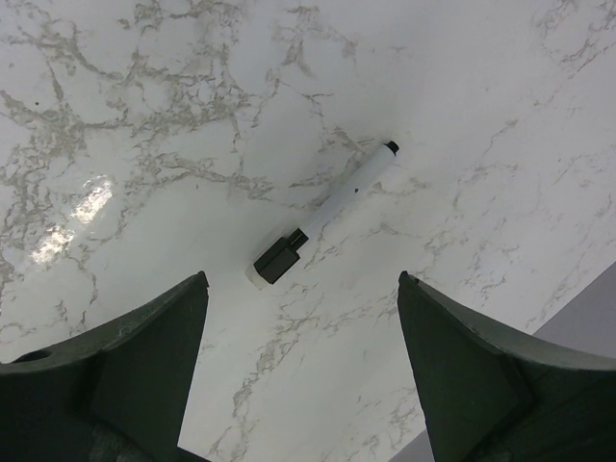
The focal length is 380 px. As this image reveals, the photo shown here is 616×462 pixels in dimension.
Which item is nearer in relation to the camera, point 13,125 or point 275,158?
point 13,125

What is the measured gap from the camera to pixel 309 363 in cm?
26.3

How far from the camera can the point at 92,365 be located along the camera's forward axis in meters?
0.07

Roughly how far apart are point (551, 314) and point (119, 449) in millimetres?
372

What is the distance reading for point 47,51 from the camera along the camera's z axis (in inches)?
5.81

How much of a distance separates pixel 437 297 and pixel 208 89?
134mm

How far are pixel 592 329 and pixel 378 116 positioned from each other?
13.98 inches

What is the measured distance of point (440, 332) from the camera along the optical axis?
0.10 metres

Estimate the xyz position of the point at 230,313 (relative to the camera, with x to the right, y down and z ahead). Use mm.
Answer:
(-45, 49, 225)

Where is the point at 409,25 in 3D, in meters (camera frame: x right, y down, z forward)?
(0.053, -0.106, 0.191)

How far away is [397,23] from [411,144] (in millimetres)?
65

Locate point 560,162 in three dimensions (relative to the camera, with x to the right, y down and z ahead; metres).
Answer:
(0.182, -0.050, 0.267)

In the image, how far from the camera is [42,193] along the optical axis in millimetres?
167

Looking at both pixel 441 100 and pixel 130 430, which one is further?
pixel 441 100

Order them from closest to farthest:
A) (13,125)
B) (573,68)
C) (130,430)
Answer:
(130,430)
(13,125)
(573,68)

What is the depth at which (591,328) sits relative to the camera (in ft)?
1.27

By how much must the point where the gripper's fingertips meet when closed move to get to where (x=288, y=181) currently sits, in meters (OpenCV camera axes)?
(-0.008, -0.048, 0.055)

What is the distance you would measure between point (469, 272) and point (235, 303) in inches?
6.84

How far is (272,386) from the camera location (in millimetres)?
260

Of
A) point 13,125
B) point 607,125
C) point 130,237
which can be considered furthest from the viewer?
point 607,125

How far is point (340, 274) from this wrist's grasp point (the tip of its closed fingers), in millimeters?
95

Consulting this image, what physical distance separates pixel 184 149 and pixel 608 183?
318 mm

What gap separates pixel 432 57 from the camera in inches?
7.96

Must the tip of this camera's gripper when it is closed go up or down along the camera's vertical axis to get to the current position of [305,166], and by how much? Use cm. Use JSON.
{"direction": "up", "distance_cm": 5.6}

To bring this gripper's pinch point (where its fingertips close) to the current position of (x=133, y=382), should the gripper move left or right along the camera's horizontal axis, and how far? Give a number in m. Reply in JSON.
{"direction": "left", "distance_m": 0.038}

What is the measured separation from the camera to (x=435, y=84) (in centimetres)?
20.9
